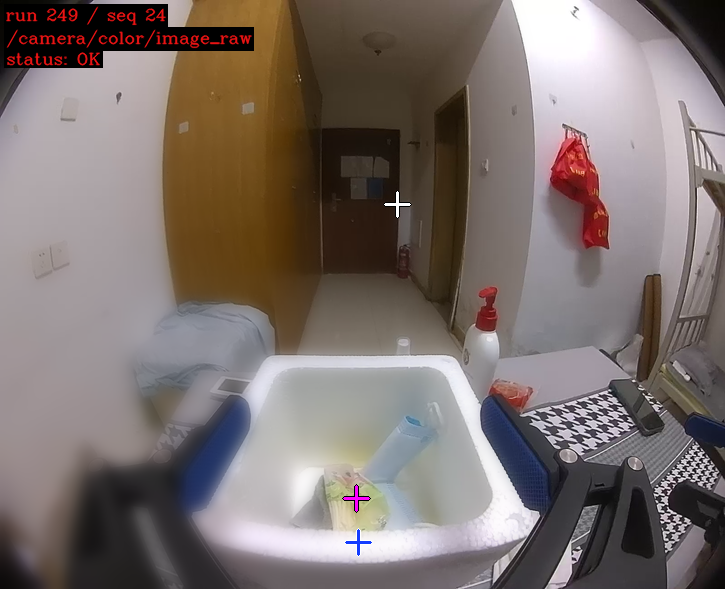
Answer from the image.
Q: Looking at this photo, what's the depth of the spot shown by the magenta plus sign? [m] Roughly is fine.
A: 0.2 m
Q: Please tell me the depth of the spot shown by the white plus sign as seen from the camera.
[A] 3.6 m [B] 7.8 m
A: A
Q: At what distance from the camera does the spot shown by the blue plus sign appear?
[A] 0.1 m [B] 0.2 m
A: A
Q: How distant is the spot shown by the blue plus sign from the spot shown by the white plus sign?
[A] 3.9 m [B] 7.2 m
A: A
